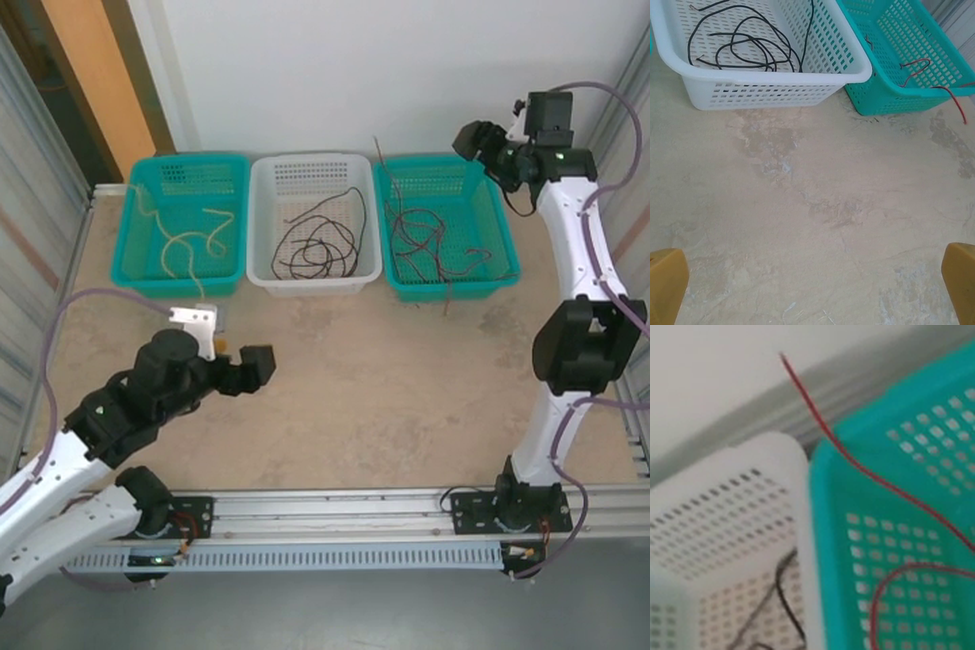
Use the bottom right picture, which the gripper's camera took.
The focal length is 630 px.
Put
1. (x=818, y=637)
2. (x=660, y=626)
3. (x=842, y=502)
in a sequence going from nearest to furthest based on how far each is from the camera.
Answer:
(x=818, y=637), (x=842, y=502), (x=660, y=626)

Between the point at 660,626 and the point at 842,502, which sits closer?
the point at 842,502

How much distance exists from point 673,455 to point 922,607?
0.345 m

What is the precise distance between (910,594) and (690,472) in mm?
182

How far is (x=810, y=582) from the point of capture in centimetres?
35.3

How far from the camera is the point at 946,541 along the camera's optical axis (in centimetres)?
41.2

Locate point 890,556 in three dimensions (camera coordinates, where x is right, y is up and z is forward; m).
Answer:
(0.047, -0.041, 0.377)

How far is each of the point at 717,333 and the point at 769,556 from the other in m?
0.179

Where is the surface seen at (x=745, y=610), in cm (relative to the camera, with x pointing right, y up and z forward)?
(-5.5, -10.1, 52.5)

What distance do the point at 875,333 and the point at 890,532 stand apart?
0.164m

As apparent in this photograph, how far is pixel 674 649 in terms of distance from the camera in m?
0.550

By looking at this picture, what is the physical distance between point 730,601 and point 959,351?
1.008ft

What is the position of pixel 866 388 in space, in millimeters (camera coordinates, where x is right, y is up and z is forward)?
(47, 84, 534)

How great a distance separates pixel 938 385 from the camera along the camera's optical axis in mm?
333

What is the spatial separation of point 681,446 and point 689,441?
14mm

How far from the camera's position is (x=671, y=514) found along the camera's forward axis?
0.490m

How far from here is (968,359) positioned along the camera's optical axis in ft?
1.064

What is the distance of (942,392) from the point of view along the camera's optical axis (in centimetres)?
33.6

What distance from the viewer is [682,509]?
48.2 cm

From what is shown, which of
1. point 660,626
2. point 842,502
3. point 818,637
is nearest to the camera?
point 818,637

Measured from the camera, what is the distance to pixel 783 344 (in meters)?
0.475

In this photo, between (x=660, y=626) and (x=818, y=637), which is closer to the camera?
(x=818, y=637)
